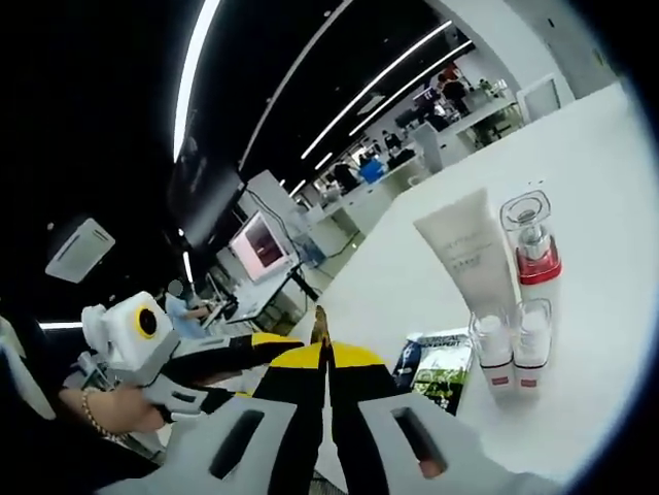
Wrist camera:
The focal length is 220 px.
Q: camera to the white tube seen at (471, 253) distance pls
Report lengths in cm. Tell me briefly.
A: Somewhere near 13.3 cm.
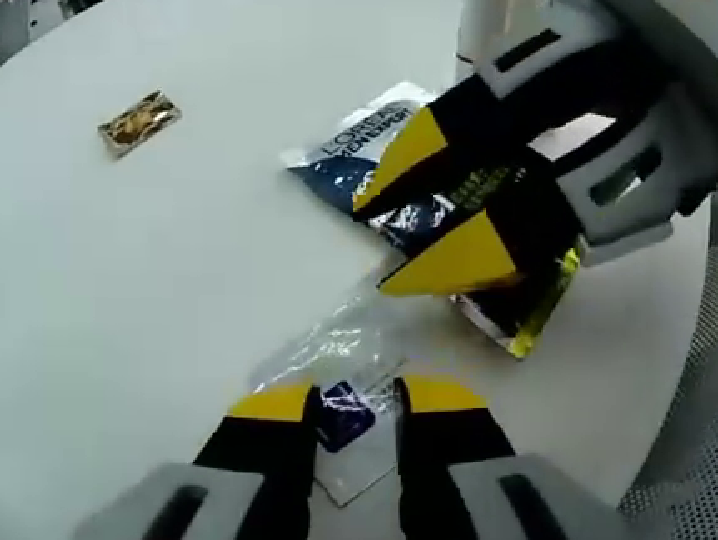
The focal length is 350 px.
Q: camera to the blue-and-white pouch seen at (360, 154) distance pls
Report lengths in cm. Tell me briefly.
A: Somewhere near 18.6 cm.
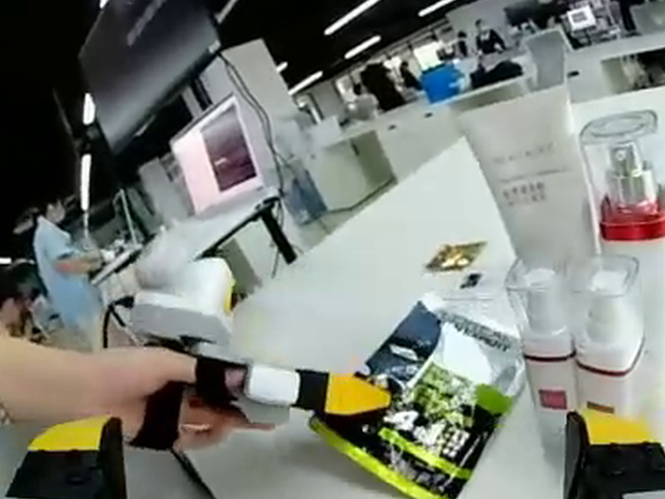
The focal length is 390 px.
Q: camera to the green-and-dark-blue foil sachet seen at (430, 399) distance pls
Report lengths in cm. Tell me briefly.
A: Somewhere near 25.5 cm.
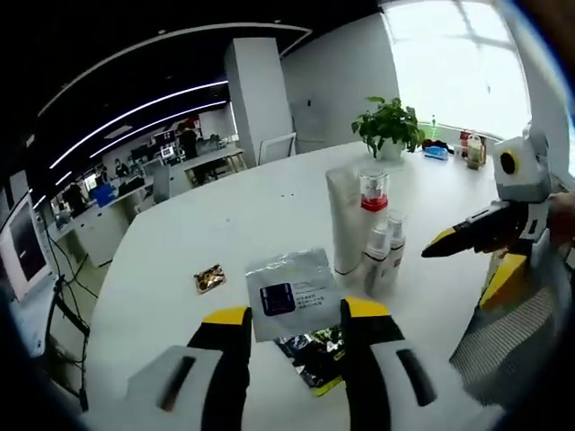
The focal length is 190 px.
Q: camera to the white tabletop seen at (233, 212) distance pls
Report lengths in cm. Tell me briefly.
A: Somewhere near 60.4 cm.
